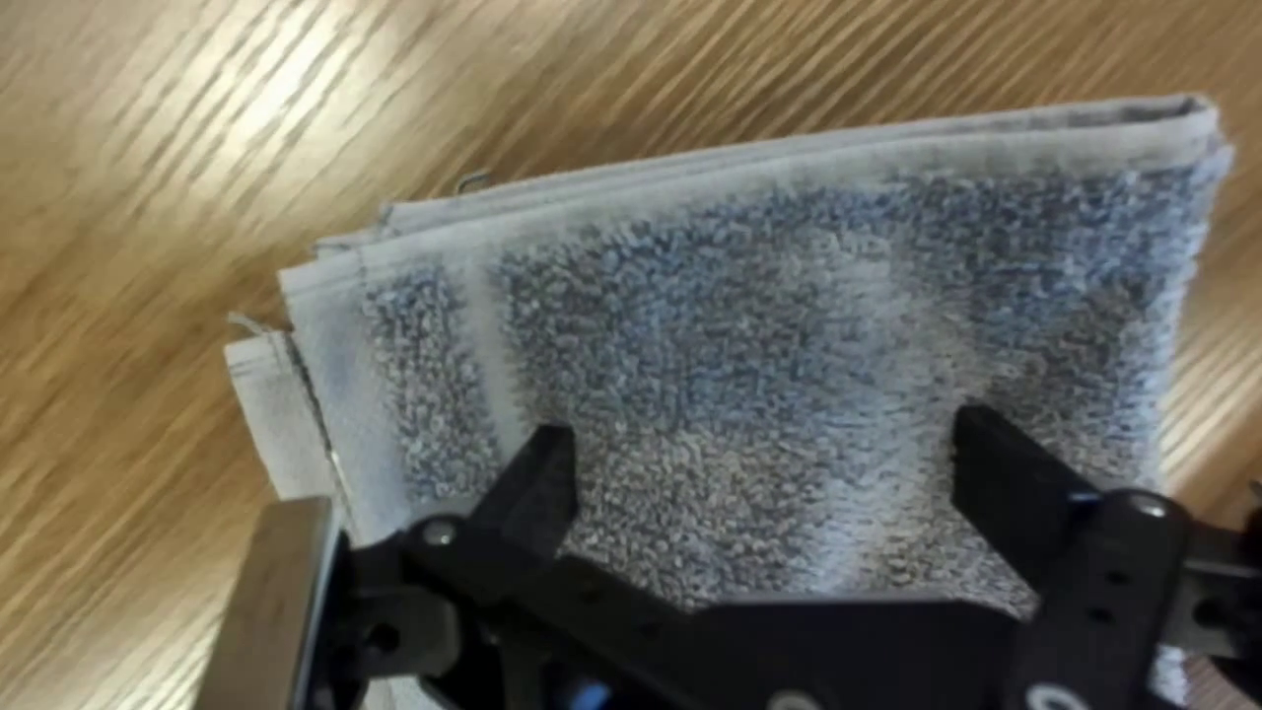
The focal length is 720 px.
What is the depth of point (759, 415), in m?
0.16
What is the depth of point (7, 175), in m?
0.14
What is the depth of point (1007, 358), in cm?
15.6
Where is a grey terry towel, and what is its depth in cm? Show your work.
Location: (711, 334)
Endpoints: (328, 438), (1172, 345)
Span in pixels = sqrt((1172 - 328)^2 + (438 - 345)^2) = 849 px
Actual span ≈ 17.7 cm
Distance = focal length * actual span / span in pixels = 720 * 17.7 / 849 = 15.0 cm
